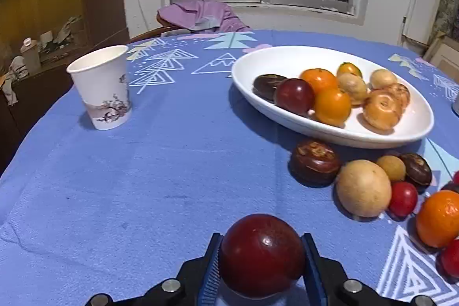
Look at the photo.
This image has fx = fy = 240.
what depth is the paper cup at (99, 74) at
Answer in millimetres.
186

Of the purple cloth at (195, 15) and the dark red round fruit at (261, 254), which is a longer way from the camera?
purple cloth

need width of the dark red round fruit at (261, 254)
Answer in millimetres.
37

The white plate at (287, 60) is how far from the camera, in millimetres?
338

